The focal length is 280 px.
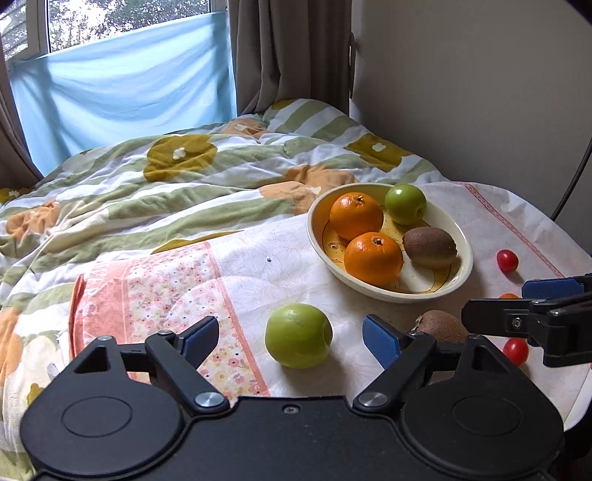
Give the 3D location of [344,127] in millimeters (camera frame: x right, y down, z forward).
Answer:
(197, -463, 1058)

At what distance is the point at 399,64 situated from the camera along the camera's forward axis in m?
1.012

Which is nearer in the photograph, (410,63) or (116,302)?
(116,302)

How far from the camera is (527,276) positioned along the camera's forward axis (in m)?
0.296

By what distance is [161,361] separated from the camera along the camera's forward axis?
76 mm

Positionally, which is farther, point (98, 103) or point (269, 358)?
point (98, 103)

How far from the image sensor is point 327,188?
2.432ft

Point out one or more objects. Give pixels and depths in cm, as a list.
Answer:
- pale blue sheet (121,100): 105.6 cm
- rumpled duvet (155,174): 79.3 cm
- loose green apple (298,335): 19.4 cm
- patterned cloth (236,274): 29.5 cm

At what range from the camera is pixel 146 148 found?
88.2 centimetres

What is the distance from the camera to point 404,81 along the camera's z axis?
40.70 inches

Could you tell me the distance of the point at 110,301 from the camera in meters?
0.254

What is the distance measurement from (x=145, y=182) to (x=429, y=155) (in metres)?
1.118

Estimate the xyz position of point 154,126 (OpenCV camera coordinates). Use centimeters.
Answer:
(-72.5, -60.4, 121.7)

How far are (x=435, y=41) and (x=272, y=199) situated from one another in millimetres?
948

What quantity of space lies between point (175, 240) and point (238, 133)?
0.599 m

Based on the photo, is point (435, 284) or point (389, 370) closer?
point (389, 370)

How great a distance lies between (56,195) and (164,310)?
0.903 meters

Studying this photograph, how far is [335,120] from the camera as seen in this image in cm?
107.0
